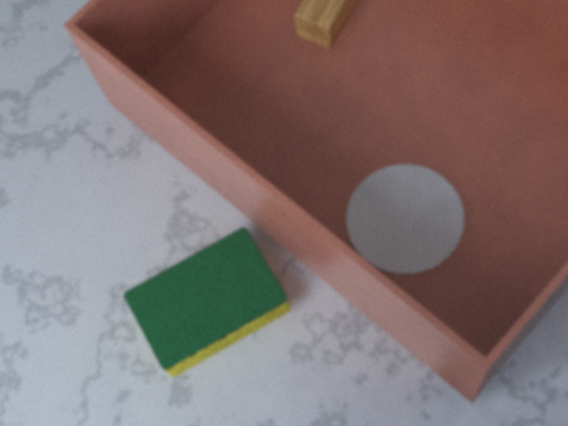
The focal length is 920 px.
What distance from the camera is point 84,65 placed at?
83.8 centimetres

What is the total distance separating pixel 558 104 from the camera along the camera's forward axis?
77.2 centimetres

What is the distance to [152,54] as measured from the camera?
815mm

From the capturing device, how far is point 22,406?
728 millimetres

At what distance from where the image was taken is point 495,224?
0.739 m

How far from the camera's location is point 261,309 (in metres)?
0.701

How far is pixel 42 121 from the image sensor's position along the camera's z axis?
822 mm

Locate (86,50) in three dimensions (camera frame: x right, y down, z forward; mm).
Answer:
(-149, -122, 723)

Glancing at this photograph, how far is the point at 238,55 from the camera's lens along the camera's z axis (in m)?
0.822

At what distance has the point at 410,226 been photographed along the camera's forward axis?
0.742 m
